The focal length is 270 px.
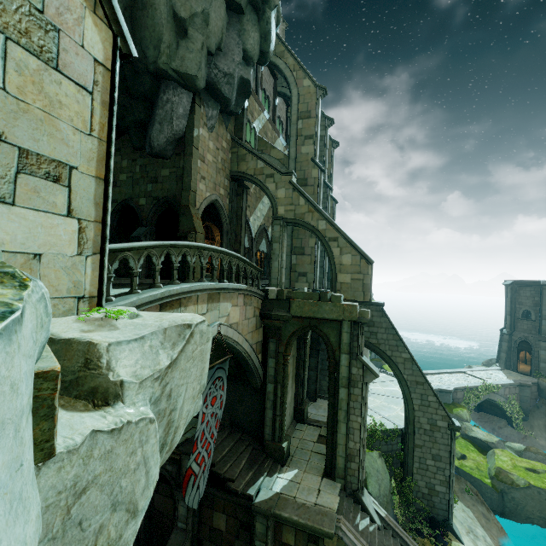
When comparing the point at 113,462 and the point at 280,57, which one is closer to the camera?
the point at 113,462

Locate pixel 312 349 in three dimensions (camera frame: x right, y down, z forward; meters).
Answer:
(2.95, 5.68, 20.31)

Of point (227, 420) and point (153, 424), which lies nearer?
point (153, 424)

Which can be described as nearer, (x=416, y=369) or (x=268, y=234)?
(x=416, y=369)

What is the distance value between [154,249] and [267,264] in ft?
63.6

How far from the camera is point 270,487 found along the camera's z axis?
11.2m

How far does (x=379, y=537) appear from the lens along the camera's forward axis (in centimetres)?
1091

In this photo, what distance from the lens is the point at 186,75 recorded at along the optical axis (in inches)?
549

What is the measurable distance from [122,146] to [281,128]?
18.7 m

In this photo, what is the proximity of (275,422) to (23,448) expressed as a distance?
44.7ft

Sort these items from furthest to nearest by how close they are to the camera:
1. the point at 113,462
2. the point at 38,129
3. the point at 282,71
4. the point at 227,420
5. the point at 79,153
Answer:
the point at 282,71
the point at 227,420
the point at 79,153
the point at 38,129
the point at 113,462

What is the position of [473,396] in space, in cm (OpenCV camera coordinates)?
(1763, 1087, 2406)

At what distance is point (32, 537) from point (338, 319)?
1168cm

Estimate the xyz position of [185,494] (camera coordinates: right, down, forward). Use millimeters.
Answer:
(-2895, 7330, 9039)

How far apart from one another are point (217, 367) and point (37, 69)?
835cm

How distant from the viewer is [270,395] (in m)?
13.1

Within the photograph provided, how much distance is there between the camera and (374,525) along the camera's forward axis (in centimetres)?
1120

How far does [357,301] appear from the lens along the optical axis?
15648mm

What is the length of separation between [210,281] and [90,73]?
6330 millimetres

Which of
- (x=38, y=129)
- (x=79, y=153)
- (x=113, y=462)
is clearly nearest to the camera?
(x=113, y=462)

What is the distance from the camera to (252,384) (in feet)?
45.1

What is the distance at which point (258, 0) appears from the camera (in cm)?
1552

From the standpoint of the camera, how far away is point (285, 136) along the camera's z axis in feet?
102
